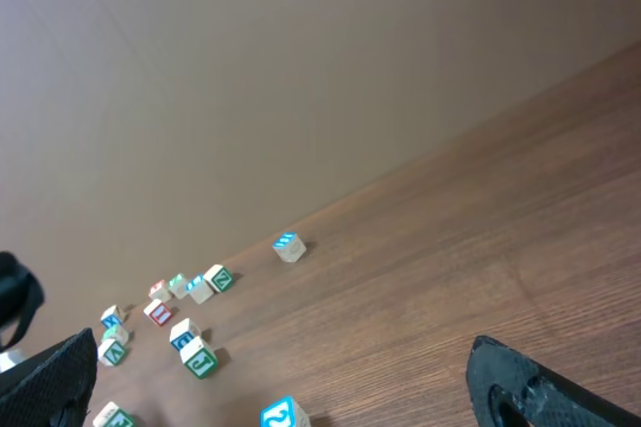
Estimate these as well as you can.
quick check: the pale block at pixel (184, 331) left or right of the tool tip
Use a full sentence.
=> To center on the pale block at pixel (184, 331), the arm must translate left.
How far off is the pale block at pixel (184, 331) from whoever took this picture? Answer in centimeters. Roughly is fine. Use a full sentence.
=> The scene depth at the pale block at pixel (184, 331) is 49 cm.
